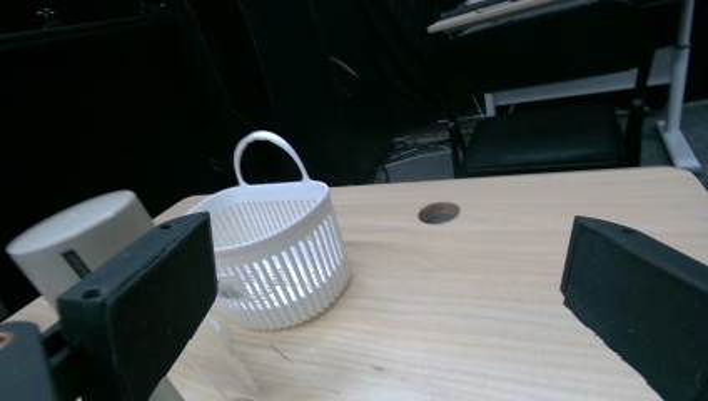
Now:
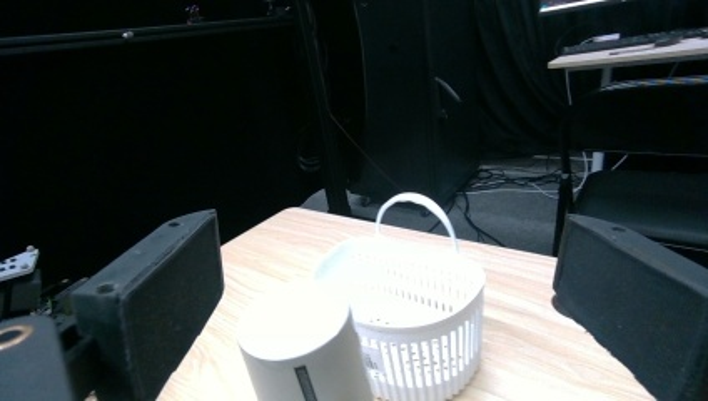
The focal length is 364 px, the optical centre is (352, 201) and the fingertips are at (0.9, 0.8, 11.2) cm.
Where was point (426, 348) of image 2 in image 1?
[279, 262]
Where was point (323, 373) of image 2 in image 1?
[97, 255]
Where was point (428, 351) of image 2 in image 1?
[282, 265]
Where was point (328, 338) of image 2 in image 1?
[97, 223]
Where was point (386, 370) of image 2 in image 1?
[251, 295]
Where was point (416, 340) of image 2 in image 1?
[266, 255]
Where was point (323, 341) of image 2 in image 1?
[89, 225]
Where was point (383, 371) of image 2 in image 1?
[249, 298]
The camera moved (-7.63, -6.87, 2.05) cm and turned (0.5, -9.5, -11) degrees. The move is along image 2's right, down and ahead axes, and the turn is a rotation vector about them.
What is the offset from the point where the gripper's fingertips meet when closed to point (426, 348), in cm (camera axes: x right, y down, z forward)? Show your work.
Match in image 1: (279, 262)
Lens distortion: small
Without the rotation = (279, 262) rotated by (-0.5, 9.5, 11) degrees = (330, 255)
Parallax in x = 330 − 426 = -96 px
Pixels from centre = 330 − 352 = -22 px
Depth = (focal length × move right − pixels from centre × move ahead) / parallax = (364 × (-7.63) − (-22) × 2.05) / (-96) = (-2777.32 − (-45.1)) / (-96) = -2732.22 / (-96) = 28.5 cm
Right of the camera = (x − centre x) × depth / focal length = (426 − 352) × 28.5 / 364 = 5.8 cm
Down from the camera = (y − centre y) × depth / focal length = (348 − 201) × 28.5 / 364 = 11.5 cm
From the fingertips = (right, down, depth) − fingertips = (5.8, 11.5, 28.5) − (0.9, 0.8, 11.2) = (4.9, 10.7, 17.3) cm
Between the fingers? no
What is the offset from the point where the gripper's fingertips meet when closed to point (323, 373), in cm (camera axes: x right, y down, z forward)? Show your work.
Match in image 1: (97, 255)
Lens distortion: small
Without the rotation = (97, 255) rotated by (-0.5, 9.5, 11) degrees = (173, 213)
Parallax in y = 213 − 373 = -160 px
Pixels from centre = 213 − 201 = 12 px
Depth = (focal length × move down − pixels from centre × move ahead) / parallax = (364 × (-6.87) − 12 × 2.05) / (-160) = (-2500.68 − 24.6) / (-160) = -2525.28 / (-160) = 15.8 cm
Right of the camera = (x − centre x) × depth / focal length = (323 − 352) × 15.8 / 364 = -1.3 cm
Down from the camera = (y − centre y) × depth / focal length = (373 − 201) × 15.8 / 364 = 7.5 cm
From the fingertips = (right, down, depth) − fingertips = (-1.3, 7.5, 15.8) − (0.9, 0.8, 11.2) = (-2.2, 6.7, 4.6) cm
Between the fingers? no
